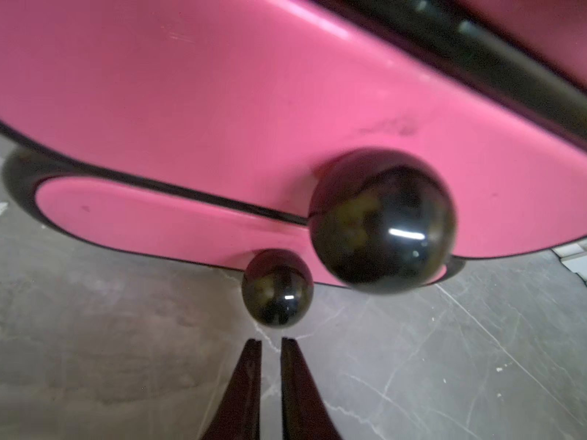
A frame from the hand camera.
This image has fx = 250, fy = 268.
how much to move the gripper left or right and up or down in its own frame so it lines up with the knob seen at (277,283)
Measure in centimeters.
The gripper should go 0.4 cm to the right and 2.3 cm up.

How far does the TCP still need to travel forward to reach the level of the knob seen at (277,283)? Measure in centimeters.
About 1.1 cm along the axis.

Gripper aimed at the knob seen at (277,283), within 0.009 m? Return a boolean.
false

